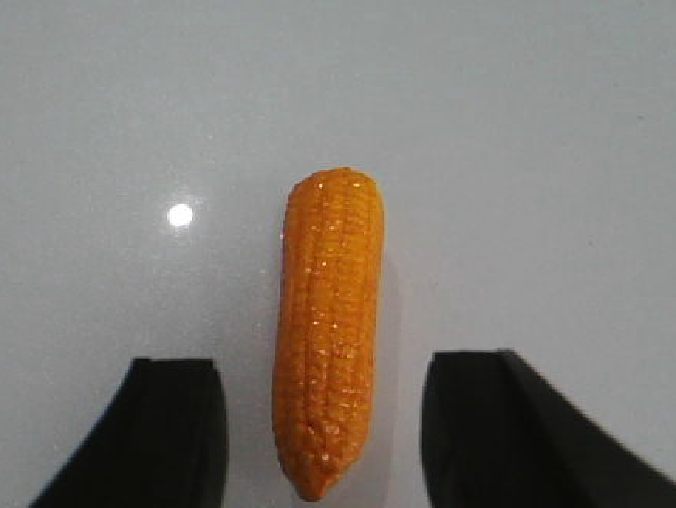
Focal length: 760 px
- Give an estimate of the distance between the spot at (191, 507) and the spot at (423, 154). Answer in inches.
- approximately 12.6 inches
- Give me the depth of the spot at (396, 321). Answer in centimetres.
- approximately 34.4 centimetres
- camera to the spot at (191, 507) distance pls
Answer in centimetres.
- approximately 8.4 centimetres
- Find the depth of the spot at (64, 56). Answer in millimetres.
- approximately 412 millimetres
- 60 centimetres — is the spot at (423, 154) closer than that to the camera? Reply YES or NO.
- YES
